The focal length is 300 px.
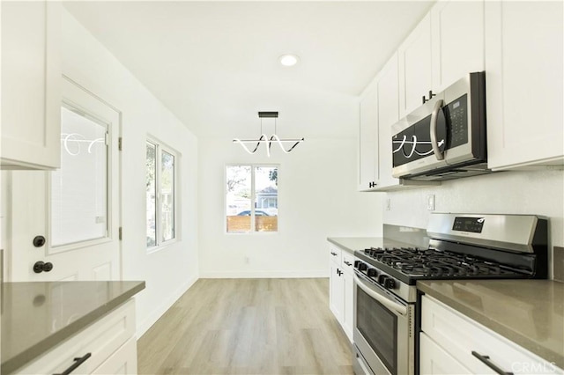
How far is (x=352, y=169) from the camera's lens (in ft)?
18.0

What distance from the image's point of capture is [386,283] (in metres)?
1.58

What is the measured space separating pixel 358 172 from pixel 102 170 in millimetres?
2386

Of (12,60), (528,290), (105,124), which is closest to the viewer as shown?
(12,60)

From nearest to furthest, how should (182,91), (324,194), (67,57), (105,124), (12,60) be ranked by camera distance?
(12,60)
(67,57)
(105,124)
(182,91)
(324,194)

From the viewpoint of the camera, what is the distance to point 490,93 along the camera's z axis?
132 cm

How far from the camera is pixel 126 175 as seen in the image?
103 inches

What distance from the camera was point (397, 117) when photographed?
2.21 metres

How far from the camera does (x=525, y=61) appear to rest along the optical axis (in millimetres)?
1128

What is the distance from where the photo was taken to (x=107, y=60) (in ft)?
7.54

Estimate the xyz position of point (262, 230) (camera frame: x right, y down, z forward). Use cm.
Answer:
(-37, 79, 546)

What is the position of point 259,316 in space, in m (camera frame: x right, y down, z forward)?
(-0.26, 1.51, 3.46)

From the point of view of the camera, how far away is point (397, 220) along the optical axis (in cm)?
291

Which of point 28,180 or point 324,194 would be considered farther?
point 324,194

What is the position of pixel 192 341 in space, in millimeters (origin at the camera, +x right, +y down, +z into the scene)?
(-860, 1479, 2840)

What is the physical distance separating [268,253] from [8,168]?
4.47m

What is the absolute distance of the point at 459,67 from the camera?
1.51 metres

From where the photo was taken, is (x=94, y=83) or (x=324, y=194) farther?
(x=324, y=194)

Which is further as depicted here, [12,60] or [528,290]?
[528,290]

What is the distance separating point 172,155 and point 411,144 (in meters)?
3.39

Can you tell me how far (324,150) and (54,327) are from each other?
496cm

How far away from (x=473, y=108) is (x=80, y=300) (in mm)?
1834

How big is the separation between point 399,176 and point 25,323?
2113 millimetres
